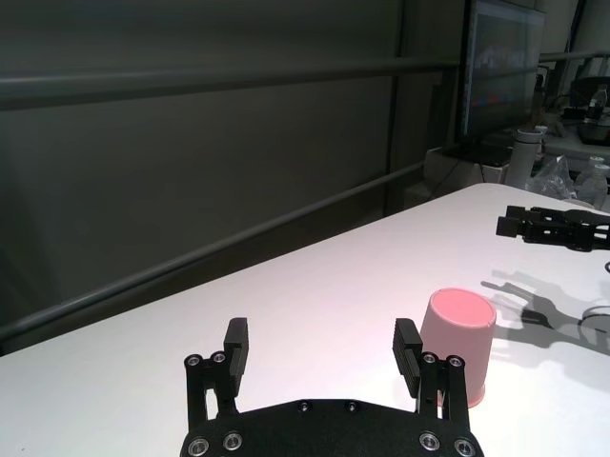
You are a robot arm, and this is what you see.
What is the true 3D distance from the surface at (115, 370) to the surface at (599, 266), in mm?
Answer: Roughly 616 mm.
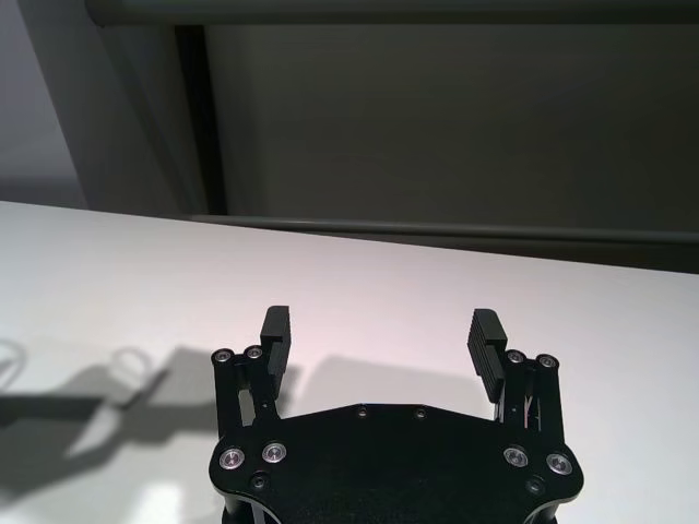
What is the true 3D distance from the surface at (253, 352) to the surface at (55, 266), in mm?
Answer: Roughly 383 mm.
